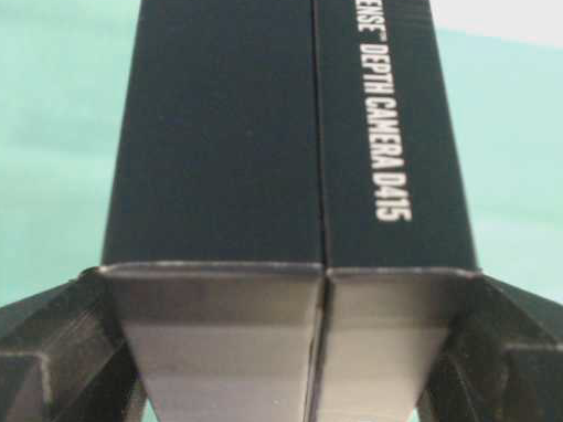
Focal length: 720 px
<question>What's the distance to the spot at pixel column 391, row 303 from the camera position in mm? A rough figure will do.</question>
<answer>96 millimetres</answer>
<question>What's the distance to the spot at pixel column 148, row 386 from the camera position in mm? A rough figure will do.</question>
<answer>117 millimetres</answer>
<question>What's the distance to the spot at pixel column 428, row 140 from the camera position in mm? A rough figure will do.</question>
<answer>105 millimetres</answer>
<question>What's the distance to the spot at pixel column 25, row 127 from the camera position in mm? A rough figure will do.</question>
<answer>433 millimetres</answer>
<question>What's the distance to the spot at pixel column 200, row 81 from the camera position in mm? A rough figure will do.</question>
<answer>108 millimetres</answer>
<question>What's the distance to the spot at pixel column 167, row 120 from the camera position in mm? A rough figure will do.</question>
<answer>103 millimetres</answer>
